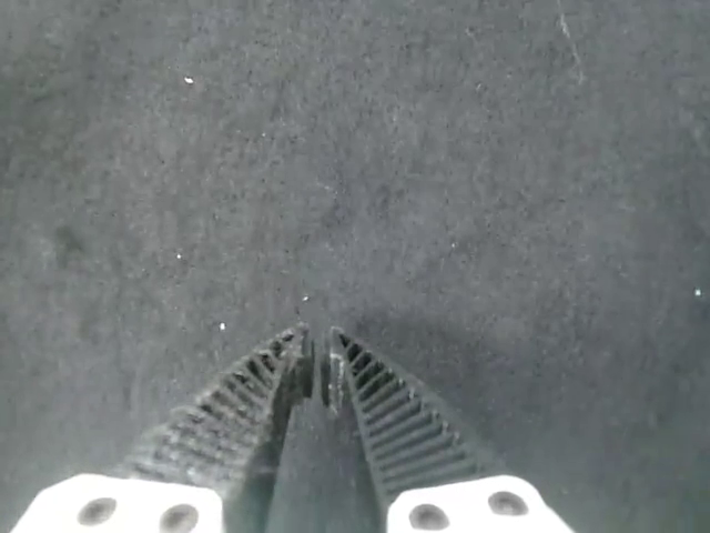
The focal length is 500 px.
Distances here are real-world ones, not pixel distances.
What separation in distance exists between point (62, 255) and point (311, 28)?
0.10 metres

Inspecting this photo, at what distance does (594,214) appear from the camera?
13.6 cm

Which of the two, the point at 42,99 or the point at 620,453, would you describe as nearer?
the point at 620,453

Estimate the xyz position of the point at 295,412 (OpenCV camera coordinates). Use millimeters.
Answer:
(-14, 39, 129)

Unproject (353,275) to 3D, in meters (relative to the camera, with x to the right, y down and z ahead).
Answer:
(0.001, 0.005, 0.140)

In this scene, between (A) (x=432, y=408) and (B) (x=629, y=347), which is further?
(B) (x=629, y=347)

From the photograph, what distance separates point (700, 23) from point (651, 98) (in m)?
0.03

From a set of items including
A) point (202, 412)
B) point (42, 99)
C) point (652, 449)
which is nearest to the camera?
point (202, 412)

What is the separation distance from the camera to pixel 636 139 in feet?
0.45

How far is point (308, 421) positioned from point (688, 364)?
0.10 meters

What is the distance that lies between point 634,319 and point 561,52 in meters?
0.07

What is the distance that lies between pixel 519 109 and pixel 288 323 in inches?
3.43

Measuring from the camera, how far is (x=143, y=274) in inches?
5.68

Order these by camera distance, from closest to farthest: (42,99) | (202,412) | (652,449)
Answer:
(202,412), (652,449), (42,99)

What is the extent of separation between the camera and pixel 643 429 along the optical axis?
0.13 m

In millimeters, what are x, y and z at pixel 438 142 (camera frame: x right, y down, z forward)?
(25, -33, 141)

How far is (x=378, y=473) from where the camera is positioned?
3.29 inches

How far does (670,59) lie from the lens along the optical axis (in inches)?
5.40

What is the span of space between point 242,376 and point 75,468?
72mm

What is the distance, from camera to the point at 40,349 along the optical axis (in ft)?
0.47

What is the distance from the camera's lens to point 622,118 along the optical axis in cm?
13.7

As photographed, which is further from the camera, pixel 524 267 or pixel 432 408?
pixel 524 267

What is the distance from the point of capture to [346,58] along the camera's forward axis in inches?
5.70
